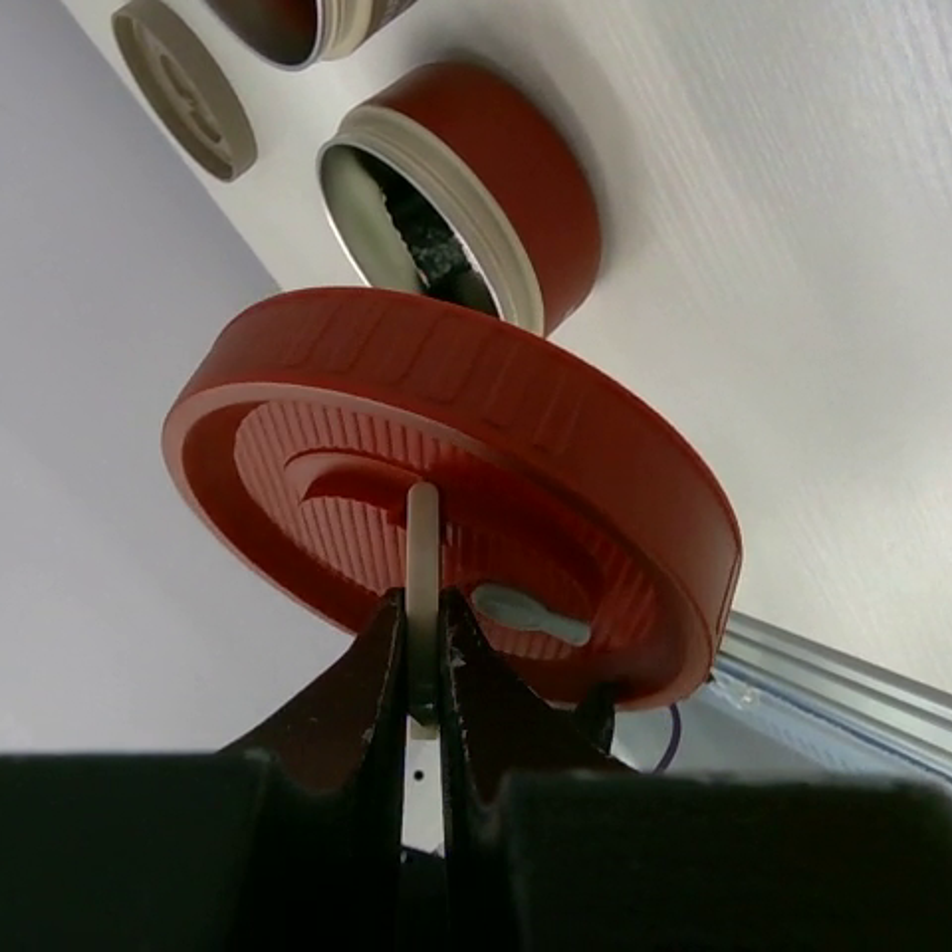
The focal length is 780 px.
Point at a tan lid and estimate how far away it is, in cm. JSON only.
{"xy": [181, 80], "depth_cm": 49.2}
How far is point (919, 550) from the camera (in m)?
0.281
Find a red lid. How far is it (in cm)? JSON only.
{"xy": [336, 397], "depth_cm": 11.3}
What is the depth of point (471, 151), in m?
0.256
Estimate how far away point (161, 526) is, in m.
0.744
